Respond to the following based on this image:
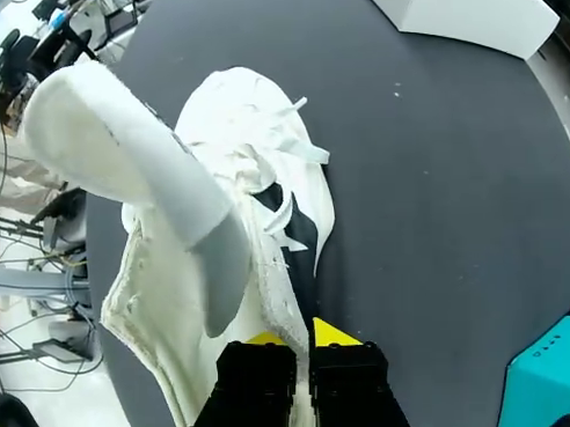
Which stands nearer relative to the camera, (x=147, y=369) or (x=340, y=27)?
(x=147, y=369)

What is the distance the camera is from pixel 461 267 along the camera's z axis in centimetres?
16.2

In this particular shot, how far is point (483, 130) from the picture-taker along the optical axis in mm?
188

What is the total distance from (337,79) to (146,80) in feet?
0.778

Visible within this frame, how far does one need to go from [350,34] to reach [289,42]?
0.247 feet

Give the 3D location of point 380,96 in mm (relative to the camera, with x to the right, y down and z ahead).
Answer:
(89, -115, 205)

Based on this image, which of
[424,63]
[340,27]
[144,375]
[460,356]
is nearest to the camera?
[460,356]

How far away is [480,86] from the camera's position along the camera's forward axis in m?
0.202

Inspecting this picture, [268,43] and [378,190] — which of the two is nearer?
[378,190]

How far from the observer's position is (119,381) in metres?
0.167

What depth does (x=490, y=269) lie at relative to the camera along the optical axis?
0.157m

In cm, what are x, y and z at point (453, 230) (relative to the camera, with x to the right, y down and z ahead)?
(14.0, 1.2, 17.0)

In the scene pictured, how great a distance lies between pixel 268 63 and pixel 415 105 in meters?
0.157

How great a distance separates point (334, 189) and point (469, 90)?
8.62 inches

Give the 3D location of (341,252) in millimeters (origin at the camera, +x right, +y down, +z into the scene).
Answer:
(41, 29, 176)

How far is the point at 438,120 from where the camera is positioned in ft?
0.637

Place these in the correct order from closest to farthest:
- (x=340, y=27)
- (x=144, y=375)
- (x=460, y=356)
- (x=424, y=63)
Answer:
1. (x=460, y=356)
2. (x=144, y=375)
3. (x=424, y=63)
4. (x=340, y=27)

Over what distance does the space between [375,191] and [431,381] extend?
0.171 m

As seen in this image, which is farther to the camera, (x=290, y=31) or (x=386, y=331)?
(x=290, y=31)

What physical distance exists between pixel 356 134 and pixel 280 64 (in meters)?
0.115

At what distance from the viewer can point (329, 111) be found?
20.5 cm

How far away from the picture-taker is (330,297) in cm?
16.9

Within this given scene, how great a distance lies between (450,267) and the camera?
0.163 metres
